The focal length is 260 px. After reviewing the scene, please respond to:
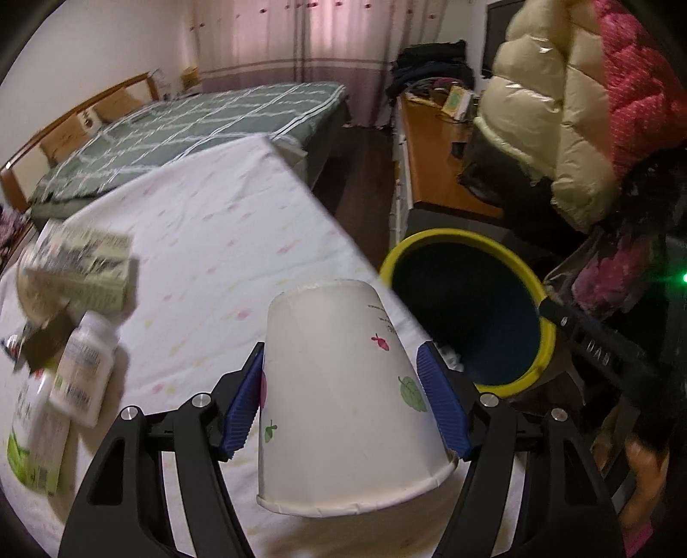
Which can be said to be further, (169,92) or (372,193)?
(169,92)

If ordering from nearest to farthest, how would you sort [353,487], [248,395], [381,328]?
[353,487], [248,395], [381,328]

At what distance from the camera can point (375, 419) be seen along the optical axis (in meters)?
0.077

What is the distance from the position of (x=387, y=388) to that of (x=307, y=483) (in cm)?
4.3

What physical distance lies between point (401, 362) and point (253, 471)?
0.121 meters

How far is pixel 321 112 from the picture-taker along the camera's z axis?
1175 mm

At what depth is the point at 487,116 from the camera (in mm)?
353

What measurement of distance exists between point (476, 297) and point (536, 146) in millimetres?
262

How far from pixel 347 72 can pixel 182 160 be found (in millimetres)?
2630

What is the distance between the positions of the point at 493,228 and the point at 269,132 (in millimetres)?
869

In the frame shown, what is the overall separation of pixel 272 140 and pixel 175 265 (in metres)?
0.280

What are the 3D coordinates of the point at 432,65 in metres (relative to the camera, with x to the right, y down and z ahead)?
(0.770, -1.830, 1.549)

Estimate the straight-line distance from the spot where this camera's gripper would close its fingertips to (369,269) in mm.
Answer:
118

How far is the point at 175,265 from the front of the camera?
22.7cm

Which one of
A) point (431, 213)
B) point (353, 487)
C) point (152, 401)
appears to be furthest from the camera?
point (431, 213)

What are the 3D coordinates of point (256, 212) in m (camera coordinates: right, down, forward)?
(-0.094, -0.079, 0.278)

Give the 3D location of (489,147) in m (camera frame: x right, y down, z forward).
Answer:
(0.386, -0.351, 0.539)

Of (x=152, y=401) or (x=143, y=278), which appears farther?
(x=143, y=278)

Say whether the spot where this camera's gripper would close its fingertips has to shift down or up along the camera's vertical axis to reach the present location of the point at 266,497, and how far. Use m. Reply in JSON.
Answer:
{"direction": "down", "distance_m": 0.038}

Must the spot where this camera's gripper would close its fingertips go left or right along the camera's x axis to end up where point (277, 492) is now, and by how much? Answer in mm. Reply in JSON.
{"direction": "left", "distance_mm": 21}

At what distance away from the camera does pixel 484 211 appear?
611 millimetres

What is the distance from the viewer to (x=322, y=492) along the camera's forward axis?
0.061 metres

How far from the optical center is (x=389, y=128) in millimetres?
2492

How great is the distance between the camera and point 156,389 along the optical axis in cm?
15.2

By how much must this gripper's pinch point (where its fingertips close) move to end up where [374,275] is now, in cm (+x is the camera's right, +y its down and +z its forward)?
(3.0, -4.1, 10.1)

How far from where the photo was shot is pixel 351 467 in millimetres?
66

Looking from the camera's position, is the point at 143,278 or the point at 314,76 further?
the point at 314,76
